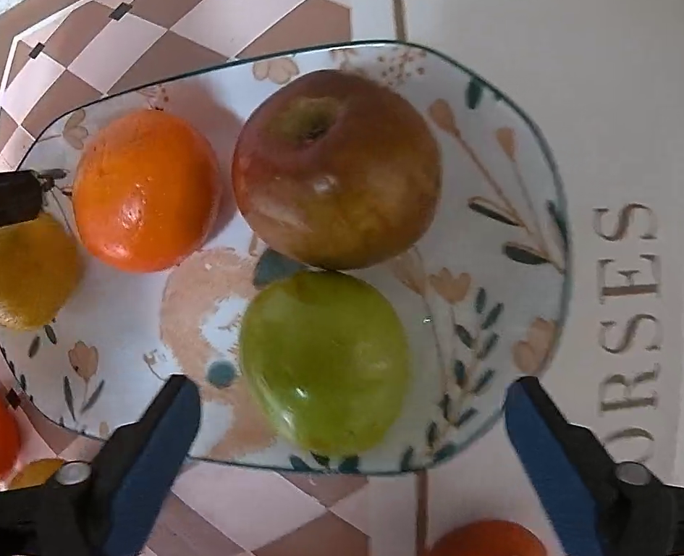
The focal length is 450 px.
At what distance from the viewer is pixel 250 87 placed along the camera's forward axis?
0.552 feet

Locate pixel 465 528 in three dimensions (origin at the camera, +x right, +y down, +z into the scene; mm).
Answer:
(45, 93, 143)

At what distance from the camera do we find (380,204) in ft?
0.39

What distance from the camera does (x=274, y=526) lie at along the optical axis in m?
0.18

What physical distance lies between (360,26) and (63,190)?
17.3 cm

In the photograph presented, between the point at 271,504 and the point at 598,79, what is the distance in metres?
0.24

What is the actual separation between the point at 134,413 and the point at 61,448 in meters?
0.09

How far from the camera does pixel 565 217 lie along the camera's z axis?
134mm

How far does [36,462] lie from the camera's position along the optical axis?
6.87 inches

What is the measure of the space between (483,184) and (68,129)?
0.654 ft

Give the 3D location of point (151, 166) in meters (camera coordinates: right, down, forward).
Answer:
(-0.066, -0.038, 0.141)

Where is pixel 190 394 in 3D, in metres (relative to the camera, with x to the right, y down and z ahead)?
(-0.039, 0.030, 0.107)

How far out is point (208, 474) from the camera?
19.0 centimetres

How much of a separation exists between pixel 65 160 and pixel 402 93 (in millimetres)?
174

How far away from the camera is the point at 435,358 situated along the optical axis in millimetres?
160

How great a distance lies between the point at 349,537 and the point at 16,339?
0.20 meters

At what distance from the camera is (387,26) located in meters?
0.18

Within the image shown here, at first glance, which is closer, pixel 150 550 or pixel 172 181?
pixel 172 181

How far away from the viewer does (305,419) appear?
126 mm

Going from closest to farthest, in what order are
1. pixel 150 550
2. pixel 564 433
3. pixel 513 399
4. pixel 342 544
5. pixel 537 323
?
pixel 564 433 → pixel 513 399 → pixel 537 323 → pixel 342 544 → pixel 150 550

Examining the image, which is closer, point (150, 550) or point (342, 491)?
point (342, 491)

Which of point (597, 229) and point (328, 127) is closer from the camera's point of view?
point (328, 127)

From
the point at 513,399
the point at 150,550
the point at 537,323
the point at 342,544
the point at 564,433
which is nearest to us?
the point at 564,433
